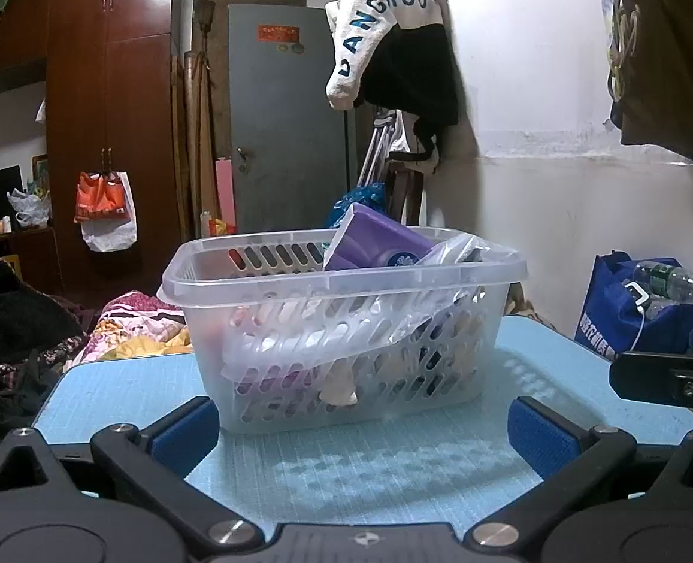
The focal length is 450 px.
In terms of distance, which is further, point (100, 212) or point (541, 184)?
point (100, 212)

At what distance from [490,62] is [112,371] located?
1.302 metres

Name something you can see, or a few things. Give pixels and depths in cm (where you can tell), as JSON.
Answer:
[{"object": "pale blue table", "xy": [422, 473], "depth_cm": 27.8}, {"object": "purple tissue pack", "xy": [377, 242], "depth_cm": 36.4}, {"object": "basket", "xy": [344, 347], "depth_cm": 31.7}, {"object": "crinkled clear bag", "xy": [422, 293]}]

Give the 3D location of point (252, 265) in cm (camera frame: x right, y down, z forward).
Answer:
(-9.5, -1.7, 44.3)

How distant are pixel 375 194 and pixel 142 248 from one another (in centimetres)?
133.4

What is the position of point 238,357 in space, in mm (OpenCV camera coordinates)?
(-74, 52, 298)

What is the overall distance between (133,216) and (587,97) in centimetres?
215.2

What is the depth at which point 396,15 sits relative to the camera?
129.7 cm

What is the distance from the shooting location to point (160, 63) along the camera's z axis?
2072 millimetres

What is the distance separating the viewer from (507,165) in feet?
4.025

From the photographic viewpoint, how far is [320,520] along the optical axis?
0.238 m

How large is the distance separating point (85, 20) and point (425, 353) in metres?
2.645

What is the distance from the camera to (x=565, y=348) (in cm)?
46.4

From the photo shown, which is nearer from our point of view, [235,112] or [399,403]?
[399,403]

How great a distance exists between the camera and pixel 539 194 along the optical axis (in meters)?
1.104

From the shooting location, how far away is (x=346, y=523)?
0.776 feet

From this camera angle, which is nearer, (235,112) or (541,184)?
(541,184)

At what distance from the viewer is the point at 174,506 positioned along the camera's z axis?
0.066m
